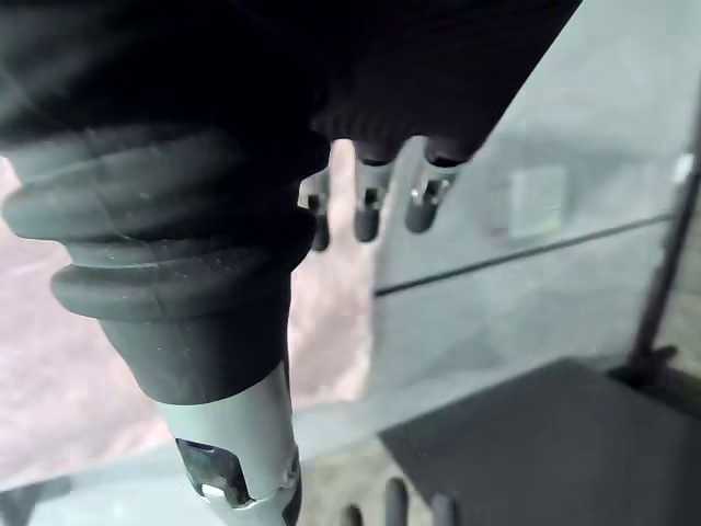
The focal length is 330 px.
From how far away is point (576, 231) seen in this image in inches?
21.35

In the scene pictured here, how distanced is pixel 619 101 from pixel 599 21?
12.0cm

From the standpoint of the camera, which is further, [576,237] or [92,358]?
[576,237]

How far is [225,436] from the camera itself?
7.9 centimetres

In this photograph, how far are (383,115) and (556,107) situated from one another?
49.7 centimetres

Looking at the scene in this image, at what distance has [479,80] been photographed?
0.075 meters

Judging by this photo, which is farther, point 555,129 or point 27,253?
point 555,129

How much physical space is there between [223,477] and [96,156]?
7.9 cm

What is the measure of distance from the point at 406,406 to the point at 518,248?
296 millimetres

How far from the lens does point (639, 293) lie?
2.213ft

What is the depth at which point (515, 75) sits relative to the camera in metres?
0.077

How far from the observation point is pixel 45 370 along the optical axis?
32.4 centimetres

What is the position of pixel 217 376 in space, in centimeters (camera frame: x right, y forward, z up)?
(-2.6, 7.0, -2.1)

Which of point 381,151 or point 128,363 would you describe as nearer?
point 128,363

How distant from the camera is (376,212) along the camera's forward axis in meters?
0.182

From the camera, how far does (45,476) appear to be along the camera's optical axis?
35.9 centimetres

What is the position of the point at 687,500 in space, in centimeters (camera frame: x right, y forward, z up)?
(39.1, 35.6, -25.2)
